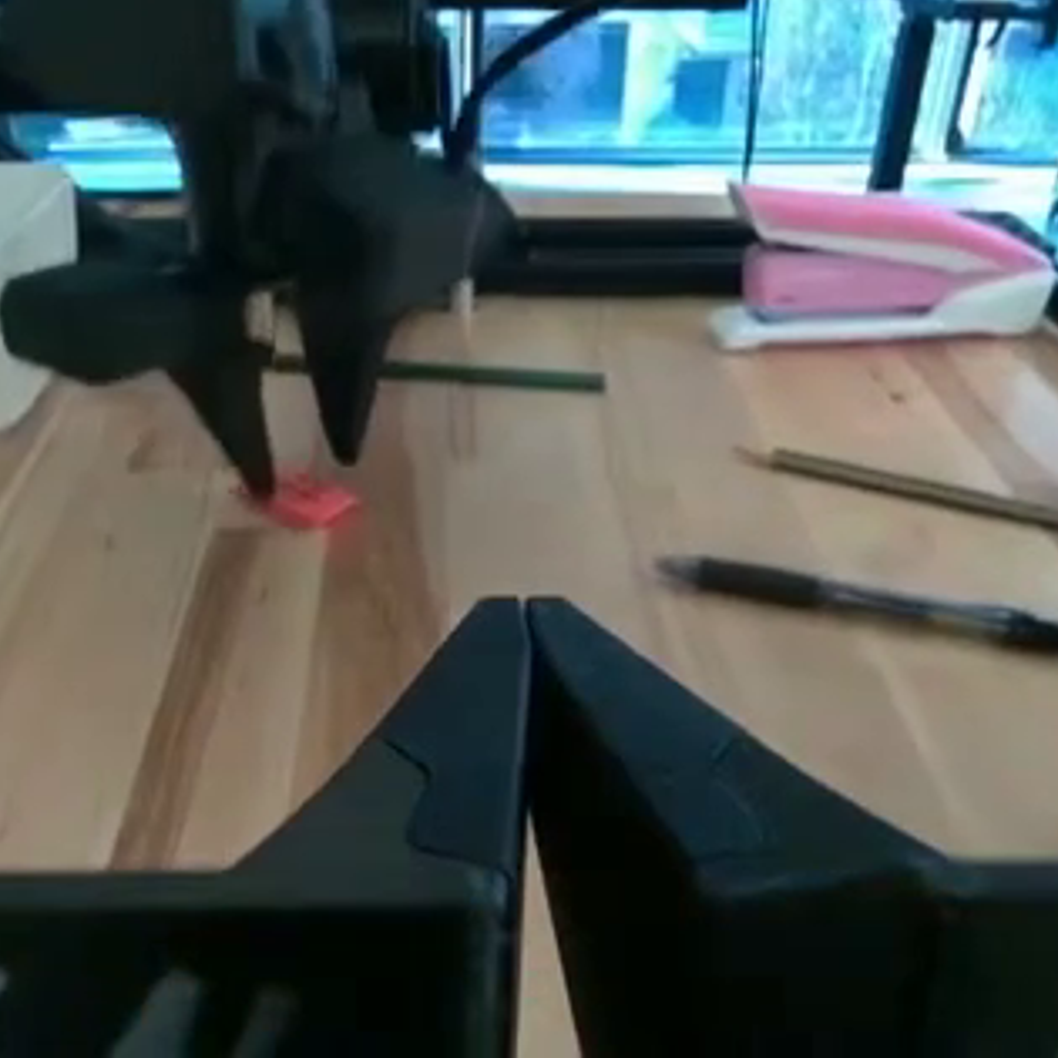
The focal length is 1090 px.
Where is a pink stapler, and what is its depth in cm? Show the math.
Location: (874, 267)
Edges: (747, 267), (1052, 267)
Size in the image = 1052 - 747 = 305 px
Real size: about 15.7 cm
Depth = focal length * real size / size in the image = 1090 * 15.7 / 305 = 56.1 cm
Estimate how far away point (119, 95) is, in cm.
26.9
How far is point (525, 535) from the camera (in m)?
0.407
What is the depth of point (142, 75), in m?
0.267
